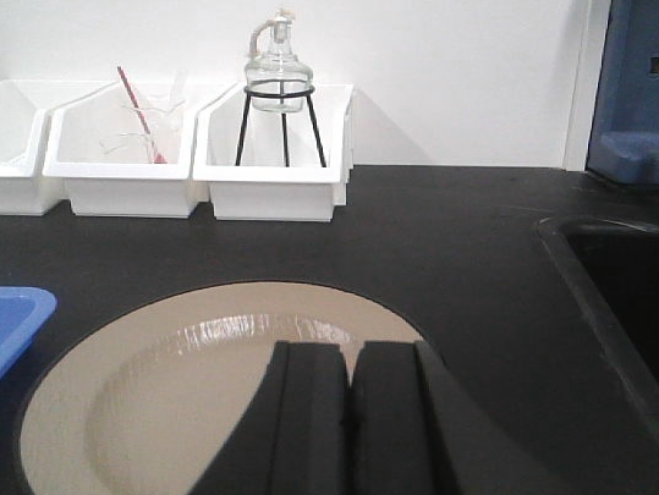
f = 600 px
Okay, the black counter at pixel (476, 235) versus the surface at (575, 452): which one's closer to the camera?
A. the black counter at pixel (476, 235)
B. the surface at (575, 452)
B
Okay, the surface at (495, 58) versus the surface at (106, 192): which one's closer to the camera?
A. the surface at (106, 192)
B. the surface at (495, 58)
A
Okay, the surface at (552, 362) versus the surface at (479, 417): which one's closer to the camera?
A. the surface at (552, 362)
B. the surface at (479, 417)
B
